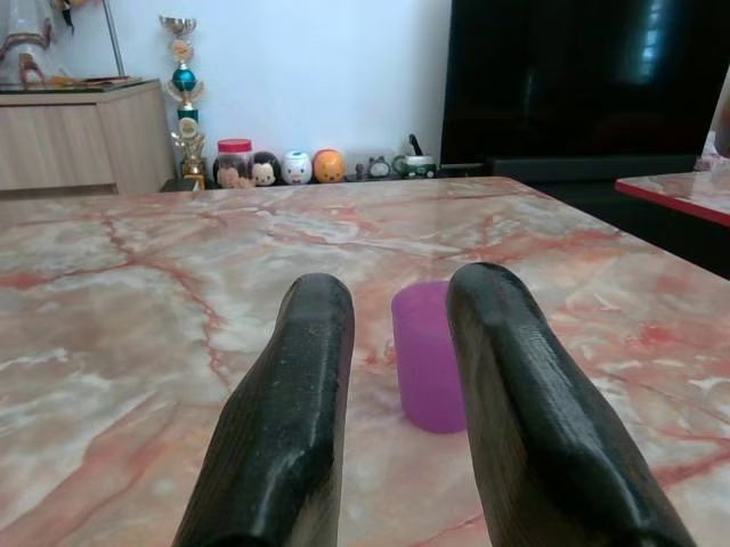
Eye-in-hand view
- Which is the closer of the two, the surface at column 463, row 235 or the surface at column 471, row 419?
- The surface at column 471, row 419
- Which is the closer of the two, the surface at column 333, row 360 or the surface at column 419, row 160?
- The surface at column 333, row 360
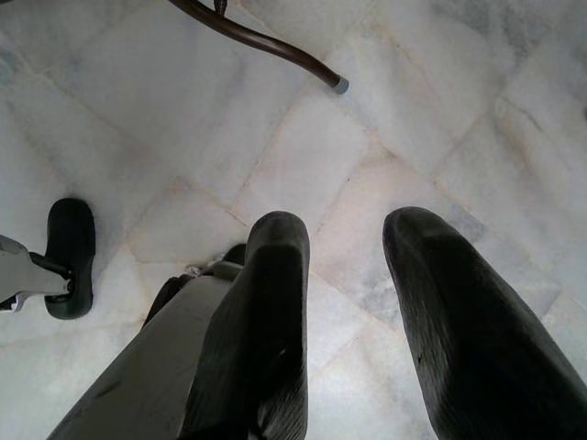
- Which is the closer of the two, the surface at column 492, row 191 or the surface at column 261, row 227?
- The surface at column 261, row 227
